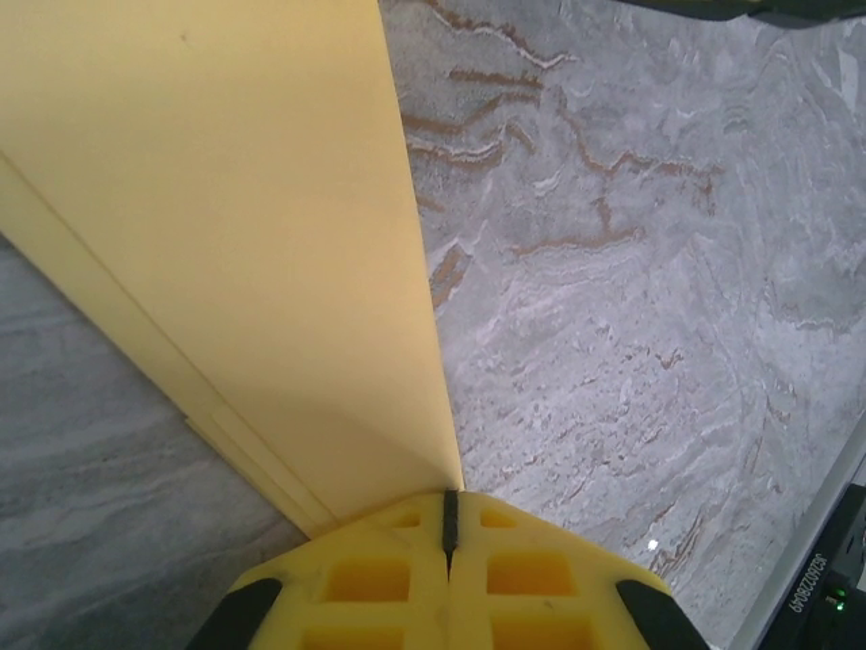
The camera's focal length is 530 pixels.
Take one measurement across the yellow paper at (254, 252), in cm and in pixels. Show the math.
Real size ≈ 4.6 cm
Opposite edges: (58, 286), (418, 224)
Size in pixels = √((418 - 58)² + (286 - 224)²) = 365 px
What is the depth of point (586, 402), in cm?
12.2
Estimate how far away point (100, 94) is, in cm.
5.2
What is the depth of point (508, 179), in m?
0.10
